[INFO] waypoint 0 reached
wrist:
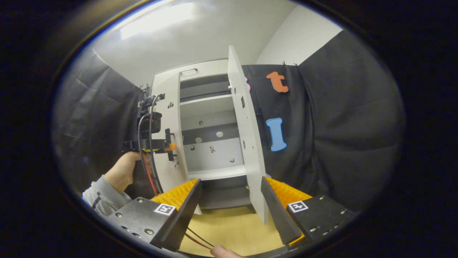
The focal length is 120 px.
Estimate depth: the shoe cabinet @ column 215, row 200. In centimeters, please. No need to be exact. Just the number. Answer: 59
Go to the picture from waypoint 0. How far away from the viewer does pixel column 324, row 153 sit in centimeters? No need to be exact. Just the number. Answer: 78
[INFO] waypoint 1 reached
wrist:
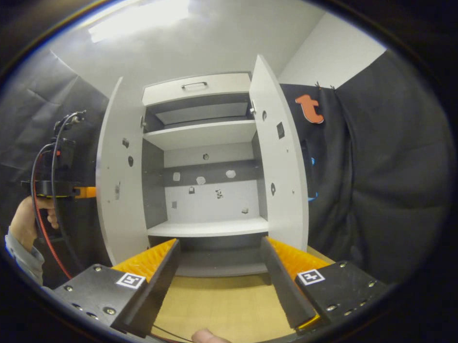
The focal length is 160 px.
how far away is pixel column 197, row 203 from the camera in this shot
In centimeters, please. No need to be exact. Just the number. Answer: 80
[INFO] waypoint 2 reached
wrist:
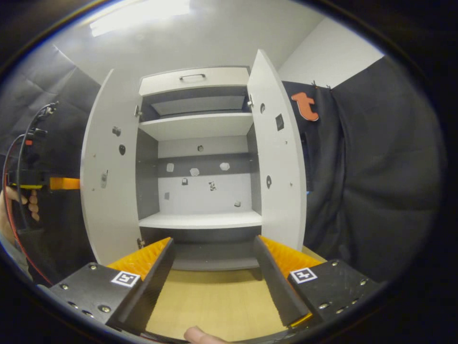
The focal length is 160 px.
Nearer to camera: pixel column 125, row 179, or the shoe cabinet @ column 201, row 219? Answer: pixel column 125, row 179
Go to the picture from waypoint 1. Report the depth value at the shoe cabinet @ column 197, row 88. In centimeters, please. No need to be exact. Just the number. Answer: 57
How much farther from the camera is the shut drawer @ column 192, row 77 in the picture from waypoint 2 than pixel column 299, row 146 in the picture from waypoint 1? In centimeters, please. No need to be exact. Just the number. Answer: 26
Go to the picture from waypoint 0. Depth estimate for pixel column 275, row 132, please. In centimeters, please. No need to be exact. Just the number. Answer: 91
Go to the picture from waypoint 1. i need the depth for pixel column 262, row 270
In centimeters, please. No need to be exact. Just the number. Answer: 49
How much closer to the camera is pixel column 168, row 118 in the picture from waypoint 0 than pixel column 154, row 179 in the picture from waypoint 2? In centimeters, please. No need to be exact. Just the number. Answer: 27
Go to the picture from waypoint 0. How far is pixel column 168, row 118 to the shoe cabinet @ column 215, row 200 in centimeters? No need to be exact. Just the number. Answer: 59
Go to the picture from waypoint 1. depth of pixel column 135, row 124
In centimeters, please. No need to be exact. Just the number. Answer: 48
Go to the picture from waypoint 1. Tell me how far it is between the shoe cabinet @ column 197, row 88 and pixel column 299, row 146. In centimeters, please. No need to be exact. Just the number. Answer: 53
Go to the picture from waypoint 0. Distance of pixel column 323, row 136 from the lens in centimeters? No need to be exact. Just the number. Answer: 79
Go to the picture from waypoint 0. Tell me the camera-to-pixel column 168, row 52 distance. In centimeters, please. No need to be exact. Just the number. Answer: 142
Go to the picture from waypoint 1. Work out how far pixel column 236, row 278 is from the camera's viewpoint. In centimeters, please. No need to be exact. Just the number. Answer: 56
